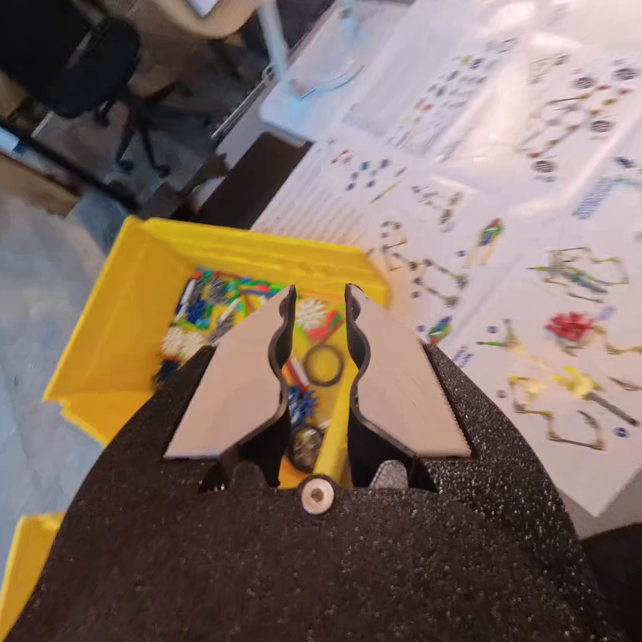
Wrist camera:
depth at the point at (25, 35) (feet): 4.2
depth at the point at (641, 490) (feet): 0.6
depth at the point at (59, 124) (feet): 7.9
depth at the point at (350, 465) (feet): 0.8
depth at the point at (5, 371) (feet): 5.7
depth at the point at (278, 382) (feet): 0.3
